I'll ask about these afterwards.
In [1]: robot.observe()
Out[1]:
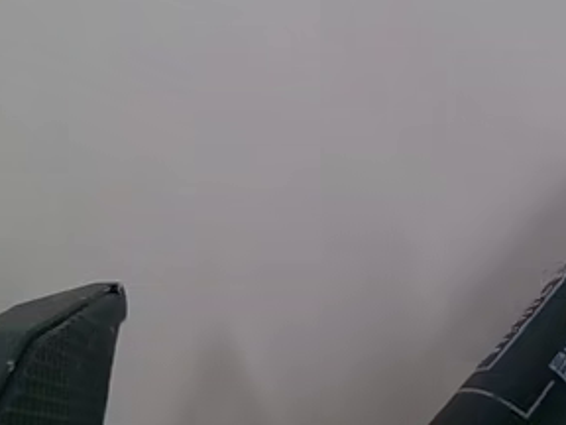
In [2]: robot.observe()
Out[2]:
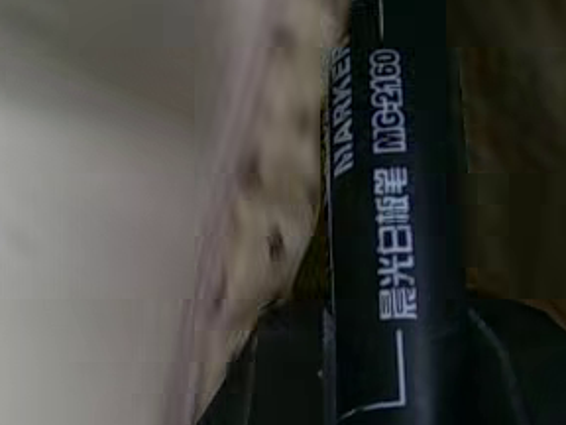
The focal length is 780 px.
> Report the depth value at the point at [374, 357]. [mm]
~80 mm
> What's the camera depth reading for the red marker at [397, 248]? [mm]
~86 mm
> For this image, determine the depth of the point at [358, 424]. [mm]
~78 mm
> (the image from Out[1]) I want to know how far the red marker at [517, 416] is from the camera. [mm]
~105 mm
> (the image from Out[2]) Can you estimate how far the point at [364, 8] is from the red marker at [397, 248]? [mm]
~31 mm
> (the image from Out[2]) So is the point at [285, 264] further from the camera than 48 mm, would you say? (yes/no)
Yes
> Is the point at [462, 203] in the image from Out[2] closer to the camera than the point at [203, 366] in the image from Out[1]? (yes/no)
Yes
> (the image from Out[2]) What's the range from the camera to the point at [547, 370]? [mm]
~71 mm
